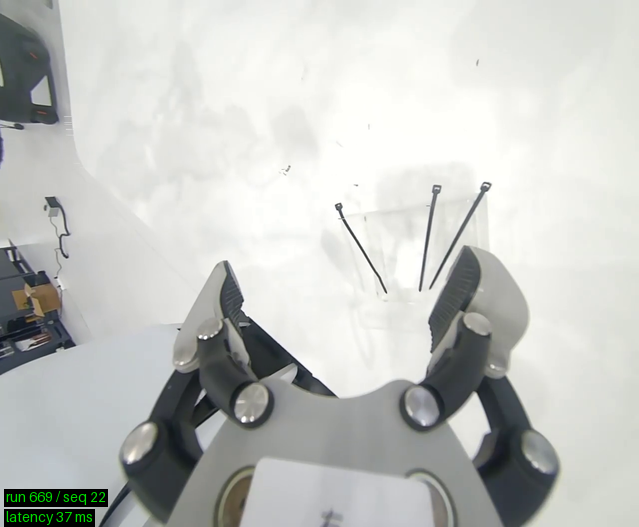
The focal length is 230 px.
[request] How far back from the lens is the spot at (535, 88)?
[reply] Approx. 135 mm
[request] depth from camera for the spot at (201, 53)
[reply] Approx. 239 mm
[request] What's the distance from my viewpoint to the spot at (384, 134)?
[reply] Approx. 178 mm
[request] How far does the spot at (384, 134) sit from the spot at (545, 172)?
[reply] Approx. 110 mm
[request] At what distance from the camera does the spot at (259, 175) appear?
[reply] Approx. 243 mm
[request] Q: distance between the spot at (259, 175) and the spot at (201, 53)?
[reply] Approx. 143 mm
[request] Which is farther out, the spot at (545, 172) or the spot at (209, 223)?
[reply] The spot at (209, 223)
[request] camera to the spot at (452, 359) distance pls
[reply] Approx. 67 mm
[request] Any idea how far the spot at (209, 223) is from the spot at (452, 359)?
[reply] Approx. 318 mm
